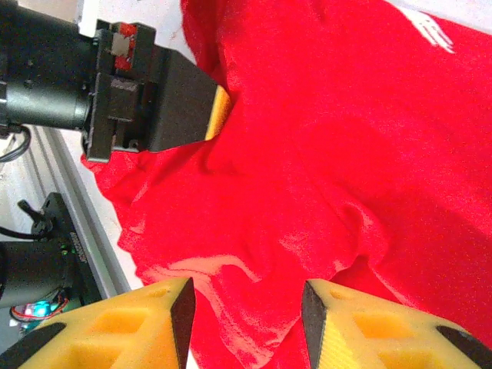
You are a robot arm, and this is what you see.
Q1. Which way is the wrinkled t-shirt located at (330, 154) from the gripper, left or right?
A1. right

Q2. vertical distance from gripper axis to the wrinkled t-shirt located at (330, 154) (end-effector frame), in centimeters? Just the number. Use signs: + is down.
A2. -1.4

Q3. how much further forward from the fingertips to the wrinkled t-shirt located at (330, 154)
In centimeters, please. Just the number.
A3. 8.3

